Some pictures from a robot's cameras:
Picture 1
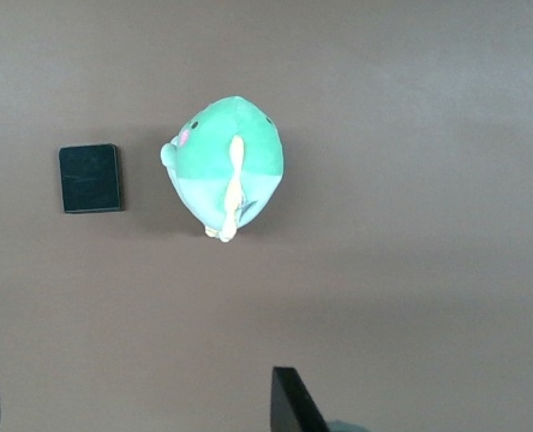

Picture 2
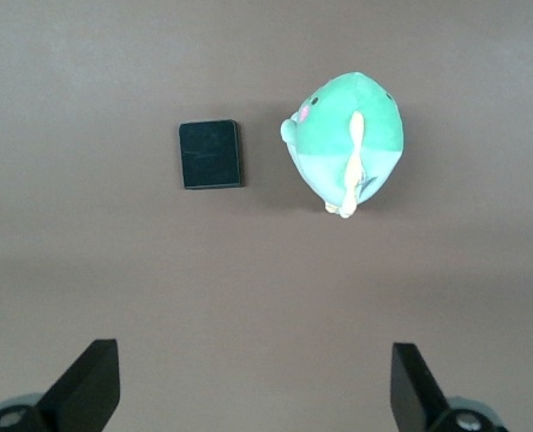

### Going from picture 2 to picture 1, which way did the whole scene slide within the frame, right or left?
left

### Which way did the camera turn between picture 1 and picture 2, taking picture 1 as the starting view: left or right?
left

